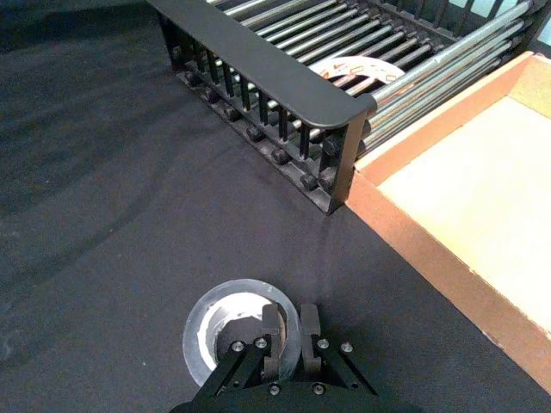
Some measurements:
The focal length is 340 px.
Operator: What's farther from the viewpoint: the silver tape near (207, 330) or the spot at pixel (426, 12)?
Robot: The spot at pixel (426, 12), it's more distant.
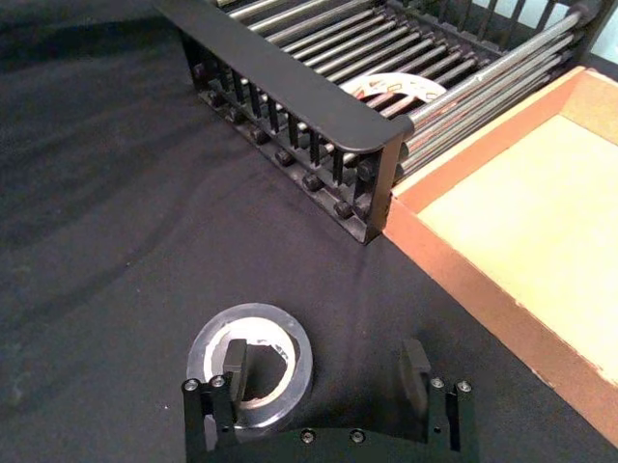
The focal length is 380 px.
Operator: What's farther from the viewpoint: the spot at pixel (52, 287) or the white roll near (390, 90)?
Robot: The white roll near (390, 90), it's more distant.
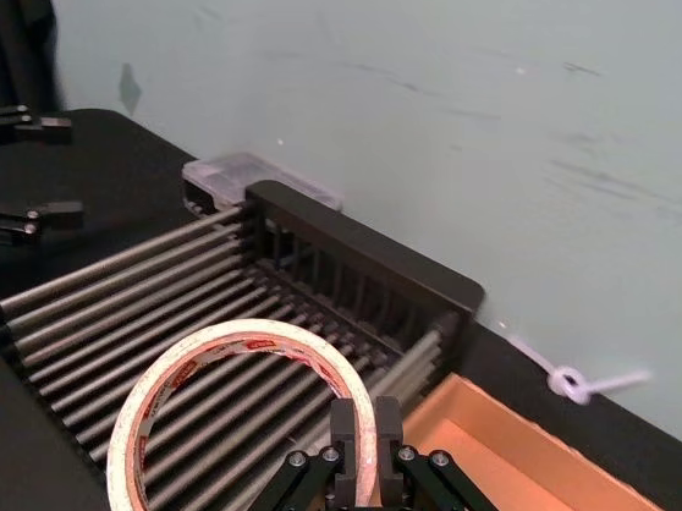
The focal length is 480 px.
Operator: What's farther from the viewpoint: the spot at pixel (626, 302) or the spot at pixel (421, 59)?
Robot: The spot at pixel (421, 59), it's more distant.
